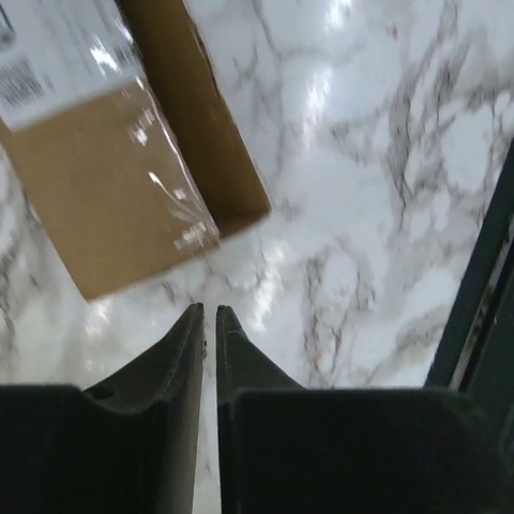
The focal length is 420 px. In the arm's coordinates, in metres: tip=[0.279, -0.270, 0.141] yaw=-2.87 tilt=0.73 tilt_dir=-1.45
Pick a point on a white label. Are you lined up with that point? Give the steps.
White label: pixel (45, 56)
Spot straight below the gripper: (193, 261)
Error right in the image ≈ -0.064 m
Error up in the image ≈ 0.100 m
Image right, in the arm's axes = (cos(yaw), sin(yaw)) = (cos(-2.87), sin(-2.87)) = (-0.963, -0.268)
Image up, in the arm's axes = (-sin(yaw), cos(yaw)) = (0.268, -0.963)
Move = error right × image right + error up × image up = -0.064 × (-0.963, -0.268) + 0.100 × (0.268, -0.963) = (0.088, -0.079) m
Goal = tip + move = (0.279, -0.270) + (0.088, -0.079) = (0.367, -0.349) m
Distance to move = √(0.088² + (-0.079)²) = 0.118 m
Lined up (within 0.02 m)? 0.118 ≥ 0.02, so no
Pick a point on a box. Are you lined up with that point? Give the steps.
Box: pixel (111, 225)
Spot straight below the gripper: (193, 261)
Error right in the image ≈ -0.040 m
Error up in the image ≈ 0.029 m
Image right, in the arm's axes = (cos(yaw), sin(yaw)) = (cos(-2.87), sin(-2.87)) = (-0.963, -0.268)
Image up, in the arm's axes = (-sin(yaw), cos(yaw)) = (0.268, -0.963)
Move = error right × image right + error up × image up = -0.040 × (-0.963, -0.268) + 0.029 × (0.268, -0.963) = (0.046, -0.017) m
Goal = tip + move = (0.279, -0.270) + (0.046, -0.017) = (0.325, -0.287) m
Distance to move = √(0.046² + (-0.017)²) = 0.049 m
Lined up (within 0.02 m)? 0.049 ≥ 0.02, so no
